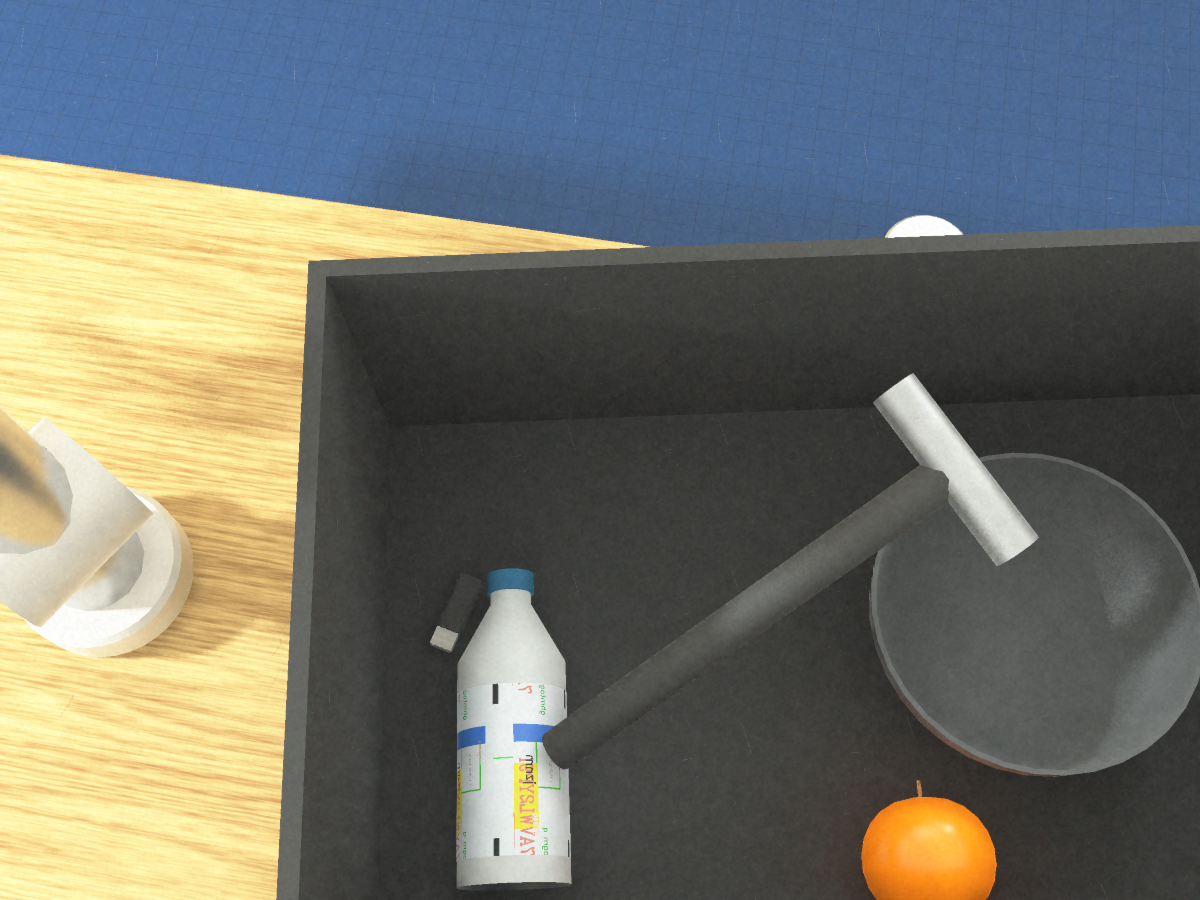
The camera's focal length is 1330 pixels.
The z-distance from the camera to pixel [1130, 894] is 81.9cm.
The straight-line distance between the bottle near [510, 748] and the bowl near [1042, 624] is 36.2cm.
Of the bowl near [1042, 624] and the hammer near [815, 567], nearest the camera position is the hammer.
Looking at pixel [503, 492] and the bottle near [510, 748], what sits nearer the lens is the bottle near [510, 748].
